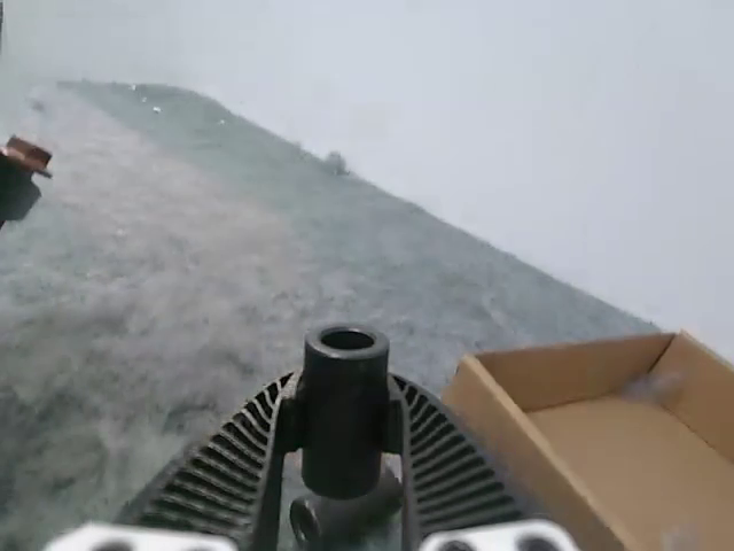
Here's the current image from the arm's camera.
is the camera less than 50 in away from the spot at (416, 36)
Yes.
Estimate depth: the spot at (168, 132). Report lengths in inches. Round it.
22 in.
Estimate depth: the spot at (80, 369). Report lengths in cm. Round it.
21 cm.
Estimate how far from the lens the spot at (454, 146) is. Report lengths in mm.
507 mm.
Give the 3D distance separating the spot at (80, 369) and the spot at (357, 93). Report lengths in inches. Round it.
17 in.
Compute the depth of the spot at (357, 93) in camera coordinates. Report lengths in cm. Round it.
56 cm.
